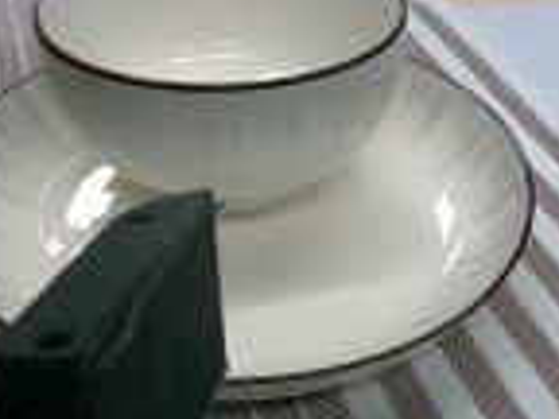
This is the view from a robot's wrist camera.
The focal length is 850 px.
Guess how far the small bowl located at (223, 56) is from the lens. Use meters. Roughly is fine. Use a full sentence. In camera coordinates, the small bowl located at (223, 56) has a depth of 0.32 meters.
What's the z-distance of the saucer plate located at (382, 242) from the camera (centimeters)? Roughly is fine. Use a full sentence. From where the picture was taken, the saucer plate located at (382, 242) is about 28 centimeters away.
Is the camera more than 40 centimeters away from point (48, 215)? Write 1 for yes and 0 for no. 0
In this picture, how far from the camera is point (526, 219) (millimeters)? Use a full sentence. Point (526, 219) has a depth from the camera of 246 millimeters.
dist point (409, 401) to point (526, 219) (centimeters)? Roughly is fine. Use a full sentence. Taking depth into account, point (409, 401) and point (526, 219) are 6 centimeters apart.
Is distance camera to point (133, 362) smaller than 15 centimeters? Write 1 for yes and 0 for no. 1
